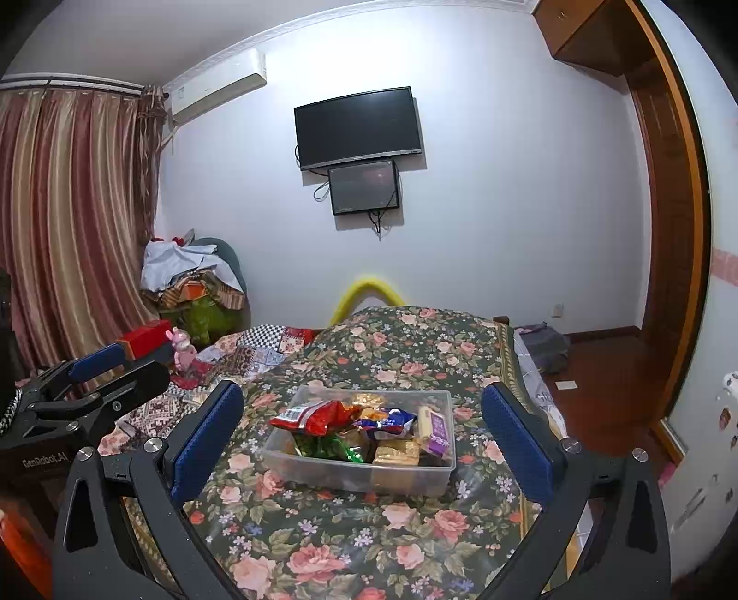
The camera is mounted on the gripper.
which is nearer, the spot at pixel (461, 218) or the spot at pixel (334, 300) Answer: The spot at pixel (461, 218).
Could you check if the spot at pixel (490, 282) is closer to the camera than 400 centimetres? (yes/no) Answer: Yes.
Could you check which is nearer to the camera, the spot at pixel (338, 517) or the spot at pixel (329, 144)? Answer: The spot at pixel (338, 517).
